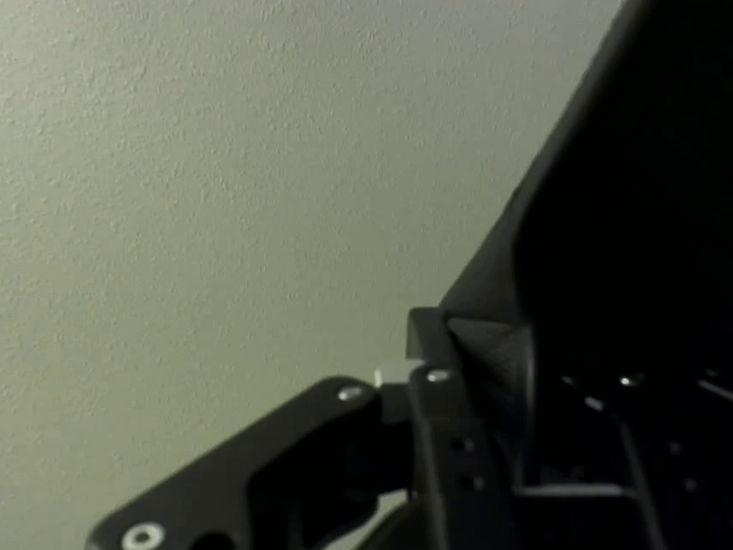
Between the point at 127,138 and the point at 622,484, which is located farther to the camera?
the point at 127,138

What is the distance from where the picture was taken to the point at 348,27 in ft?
2.288

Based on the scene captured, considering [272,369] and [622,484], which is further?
[272,369]

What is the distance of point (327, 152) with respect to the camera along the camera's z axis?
0.723 meters

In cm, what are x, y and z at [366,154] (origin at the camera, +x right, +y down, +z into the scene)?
(0.0, -14.1, 73.8)

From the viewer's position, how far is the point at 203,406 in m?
0.738

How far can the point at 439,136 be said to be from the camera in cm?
76.0

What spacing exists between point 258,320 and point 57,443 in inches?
10.35

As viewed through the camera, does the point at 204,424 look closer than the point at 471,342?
No

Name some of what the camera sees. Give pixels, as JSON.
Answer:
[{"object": "flip flop", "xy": [714, 175]}]

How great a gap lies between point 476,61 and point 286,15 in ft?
0.753

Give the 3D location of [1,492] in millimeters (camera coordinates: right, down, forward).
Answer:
(-409, 244, 685)

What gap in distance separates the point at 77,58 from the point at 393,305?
0.443 meters

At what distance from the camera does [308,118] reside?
2.318 feet

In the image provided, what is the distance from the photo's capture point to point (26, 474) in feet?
2.260

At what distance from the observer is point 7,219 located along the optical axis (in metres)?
0.632

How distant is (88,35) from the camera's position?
621 mm

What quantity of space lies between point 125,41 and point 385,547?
0.659 metres
